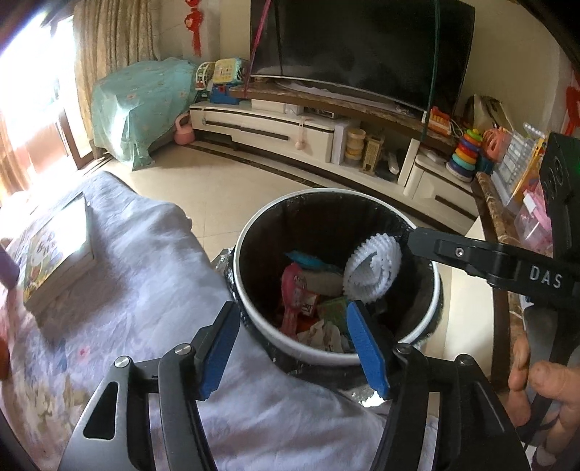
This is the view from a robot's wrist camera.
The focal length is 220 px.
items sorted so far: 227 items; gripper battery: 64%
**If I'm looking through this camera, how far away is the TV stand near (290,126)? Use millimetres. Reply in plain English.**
Depth: 1044 millimeters.

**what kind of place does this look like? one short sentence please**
it looks like a lived-in room in someone's home.

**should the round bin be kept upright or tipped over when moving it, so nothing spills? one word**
upright

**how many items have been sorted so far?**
227 items

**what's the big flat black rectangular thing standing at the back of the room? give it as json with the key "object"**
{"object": "tv"}

